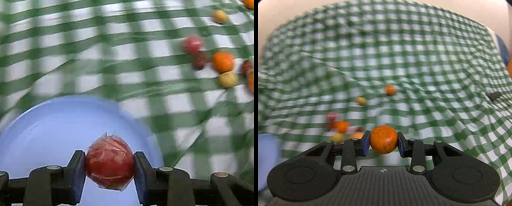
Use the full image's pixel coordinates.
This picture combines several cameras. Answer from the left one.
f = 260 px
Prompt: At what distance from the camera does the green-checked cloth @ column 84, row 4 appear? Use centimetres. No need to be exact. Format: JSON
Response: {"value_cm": 48}

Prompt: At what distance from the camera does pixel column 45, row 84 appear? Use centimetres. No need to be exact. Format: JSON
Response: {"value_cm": 36}

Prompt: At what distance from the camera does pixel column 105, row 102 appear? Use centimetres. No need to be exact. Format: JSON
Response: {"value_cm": 32}

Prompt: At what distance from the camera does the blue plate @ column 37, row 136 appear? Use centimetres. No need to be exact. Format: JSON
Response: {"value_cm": 31}

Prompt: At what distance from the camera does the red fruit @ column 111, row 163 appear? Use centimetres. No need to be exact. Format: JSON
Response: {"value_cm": 13}

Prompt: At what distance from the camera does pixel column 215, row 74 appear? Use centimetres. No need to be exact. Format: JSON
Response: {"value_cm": 39}

